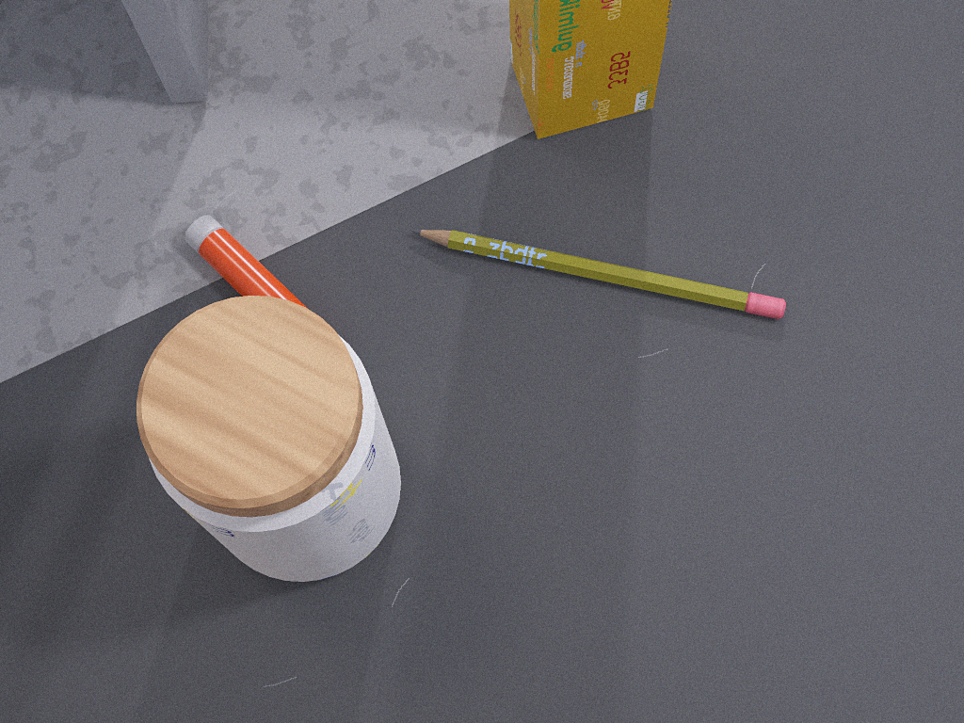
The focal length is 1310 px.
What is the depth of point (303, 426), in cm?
35.8
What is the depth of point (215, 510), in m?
0.36
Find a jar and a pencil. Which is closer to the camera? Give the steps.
Jar: pixel (270, 437), depth ≈ 35.8 cm
Pencil: pixel (608, 272), depth ≈ 48.0 cm
Comparison: 35.8 < 48.0
Answer: jar
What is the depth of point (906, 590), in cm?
44.6
